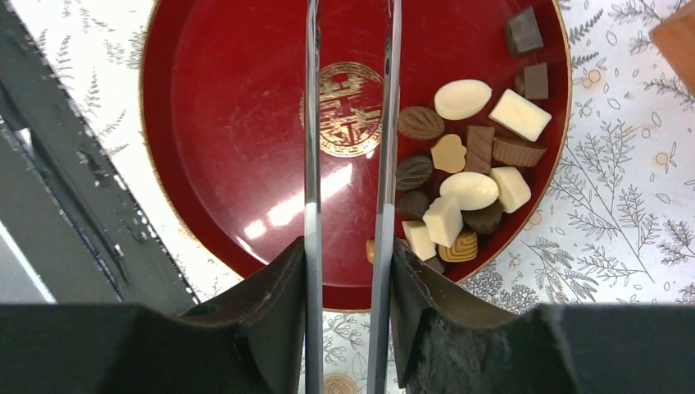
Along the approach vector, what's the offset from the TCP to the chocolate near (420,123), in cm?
Roughly 12.1 centimetres.
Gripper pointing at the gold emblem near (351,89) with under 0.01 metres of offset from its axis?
No
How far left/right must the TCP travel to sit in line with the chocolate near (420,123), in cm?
5.0 centimetres to the right, approximately.
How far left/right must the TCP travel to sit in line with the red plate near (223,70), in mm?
98 millimetres to the left, more or less.
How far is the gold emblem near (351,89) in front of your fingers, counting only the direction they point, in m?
0.152 metres or so.
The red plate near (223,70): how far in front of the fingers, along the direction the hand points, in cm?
Roughly 17.1 centimetres ahead of the tips.
